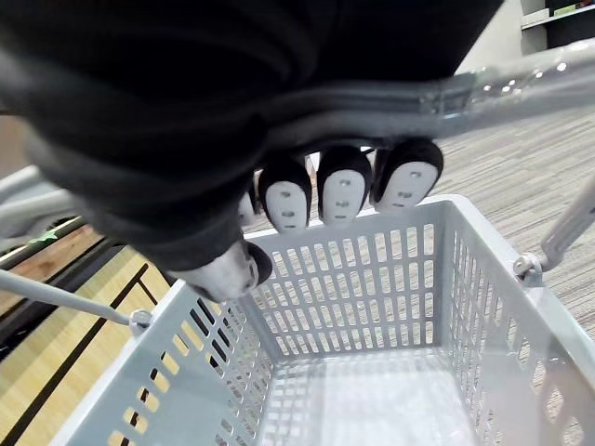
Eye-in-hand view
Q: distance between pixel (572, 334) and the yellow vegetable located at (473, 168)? not in this picture
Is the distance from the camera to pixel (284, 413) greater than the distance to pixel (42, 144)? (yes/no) yes
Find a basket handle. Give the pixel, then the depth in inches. (521, 83), 2.9 in
